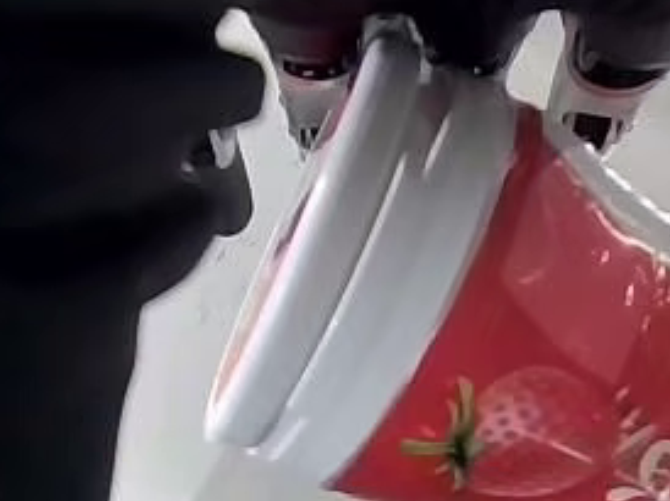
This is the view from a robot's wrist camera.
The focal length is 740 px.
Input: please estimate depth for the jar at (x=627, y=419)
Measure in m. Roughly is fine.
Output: 0.11 m
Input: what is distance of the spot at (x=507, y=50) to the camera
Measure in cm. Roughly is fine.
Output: 11 cm
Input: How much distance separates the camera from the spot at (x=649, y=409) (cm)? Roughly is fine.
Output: 11 cm
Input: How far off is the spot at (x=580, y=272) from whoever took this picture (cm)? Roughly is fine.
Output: 11 cm
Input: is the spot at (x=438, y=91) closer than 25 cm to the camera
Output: yes
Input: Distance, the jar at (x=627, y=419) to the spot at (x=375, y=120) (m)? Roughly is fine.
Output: 0.06 m
